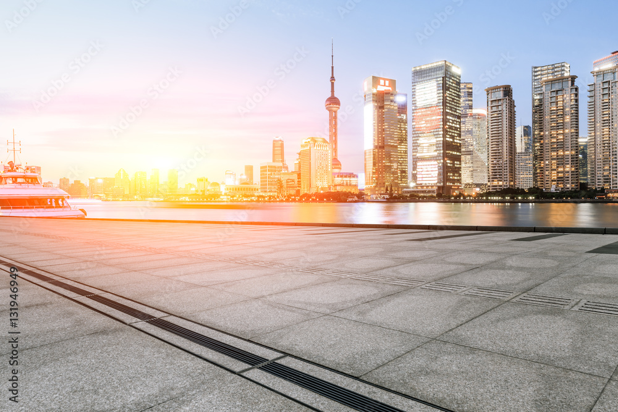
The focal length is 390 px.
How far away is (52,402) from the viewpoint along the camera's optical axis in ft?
11.1

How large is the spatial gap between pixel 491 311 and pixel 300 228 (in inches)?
733

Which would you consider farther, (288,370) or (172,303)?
(172,303)

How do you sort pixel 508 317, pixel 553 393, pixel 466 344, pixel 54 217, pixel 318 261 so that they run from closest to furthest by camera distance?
pixel 553 393 < pixel 466 344 < pixel 508 317 < pixel 318 261 < pixel 54 217

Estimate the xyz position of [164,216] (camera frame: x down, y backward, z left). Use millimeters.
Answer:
(1358, -50688, 18731)

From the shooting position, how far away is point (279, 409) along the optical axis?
3229mm

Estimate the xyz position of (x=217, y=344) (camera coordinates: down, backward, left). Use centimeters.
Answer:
(166, -471, 110)

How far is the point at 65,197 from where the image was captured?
208 feet

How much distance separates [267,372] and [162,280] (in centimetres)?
554

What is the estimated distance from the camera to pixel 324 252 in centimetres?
1254

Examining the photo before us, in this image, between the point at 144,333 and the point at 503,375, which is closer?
the point at 503,375

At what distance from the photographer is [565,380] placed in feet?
11.9

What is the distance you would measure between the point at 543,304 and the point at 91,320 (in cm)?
688

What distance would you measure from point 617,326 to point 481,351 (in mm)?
2205

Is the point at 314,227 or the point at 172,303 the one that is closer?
the point at 172,303

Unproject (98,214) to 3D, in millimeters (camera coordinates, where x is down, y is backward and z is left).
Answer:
(1397, -63344, 33989)

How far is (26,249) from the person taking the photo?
602 inches

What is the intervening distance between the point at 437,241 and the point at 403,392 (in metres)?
12.3

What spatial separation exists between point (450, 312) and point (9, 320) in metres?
6.60

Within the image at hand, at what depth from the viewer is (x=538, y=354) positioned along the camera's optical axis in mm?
4230

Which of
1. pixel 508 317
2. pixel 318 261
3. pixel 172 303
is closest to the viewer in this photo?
pixel 508 317

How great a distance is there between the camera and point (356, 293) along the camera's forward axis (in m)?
7.14

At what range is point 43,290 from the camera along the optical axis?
7855 mm
